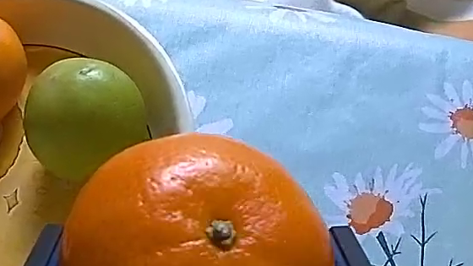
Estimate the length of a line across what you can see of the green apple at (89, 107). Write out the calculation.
Physical size: about 5.1 cm
Opposite edges: (30, 147), (132, 80)
Size in pixels = sqrt((132 - 30)^2 + (147 - 80)^2) = 122 px
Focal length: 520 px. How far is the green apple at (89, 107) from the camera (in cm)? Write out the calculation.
Depth = focal length * physical size / size in pixels = 520 * 5.1 / 122 = 21.7 cm
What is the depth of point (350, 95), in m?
0.253
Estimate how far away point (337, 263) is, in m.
0.099
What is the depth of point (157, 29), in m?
0.285
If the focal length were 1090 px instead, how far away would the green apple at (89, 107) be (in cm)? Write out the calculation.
Depth = focal length * physical size / size in pixels = 1090 * 5.1 / 122 = 45.6 cm
